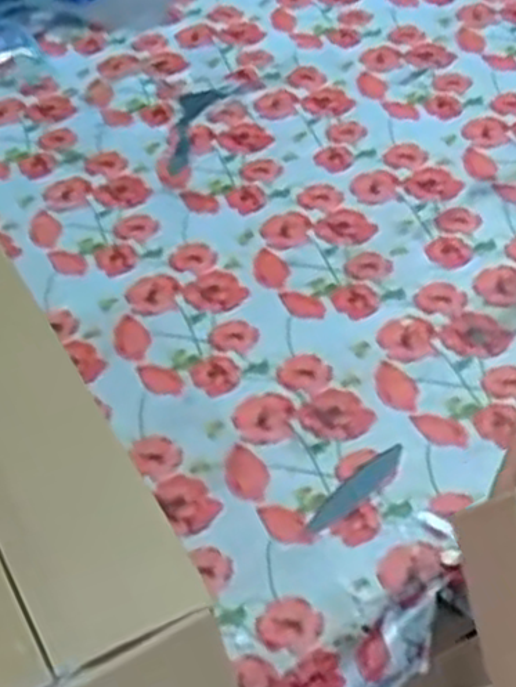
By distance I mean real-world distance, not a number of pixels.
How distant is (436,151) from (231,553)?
49.5cm

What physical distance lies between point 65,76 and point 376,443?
64.2 centimetres

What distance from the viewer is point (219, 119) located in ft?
3.37

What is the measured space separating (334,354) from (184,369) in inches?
4.66

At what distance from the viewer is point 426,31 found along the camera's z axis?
1.12m

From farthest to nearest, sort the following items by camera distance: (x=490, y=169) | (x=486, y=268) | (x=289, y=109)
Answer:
(x=289, y=109) > (x=490, y=169) > (x=486, y=268)

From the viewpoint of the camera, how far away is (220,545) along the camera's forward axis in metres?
0.63

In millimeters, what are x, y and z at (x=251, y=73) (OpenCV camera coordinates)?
(-4, -286, 1094)

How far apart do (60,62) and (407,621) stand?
0.81m

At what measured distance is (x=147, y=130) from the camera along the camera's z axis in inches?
39.96

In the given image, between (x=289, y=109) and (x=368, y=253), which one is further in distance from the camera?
(x=289, y=109)

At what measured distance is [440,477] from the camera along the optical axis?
64.7 centimetres

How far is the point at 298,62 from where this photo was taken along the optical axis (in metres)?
1.11

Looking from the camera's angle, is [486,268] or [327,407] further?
[486,268]

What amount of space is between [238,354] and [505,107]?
42.7cm

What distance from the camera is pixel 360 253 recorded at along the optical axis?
840mm

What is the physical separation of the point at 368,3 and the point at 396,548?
803 mm

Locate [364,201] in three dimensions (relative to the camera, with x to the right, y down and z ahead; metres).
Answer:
(0.100, -0.128, 0.899)

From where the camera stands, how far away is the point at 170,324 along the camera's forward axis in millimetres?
801

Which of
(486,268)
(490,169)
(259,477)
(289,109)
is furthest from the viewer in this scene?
(289,109)

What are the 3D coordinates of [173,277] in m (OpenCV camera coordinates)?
(-0.070, -0.054, 0.844)

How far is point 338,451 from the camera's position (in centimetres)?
67.9
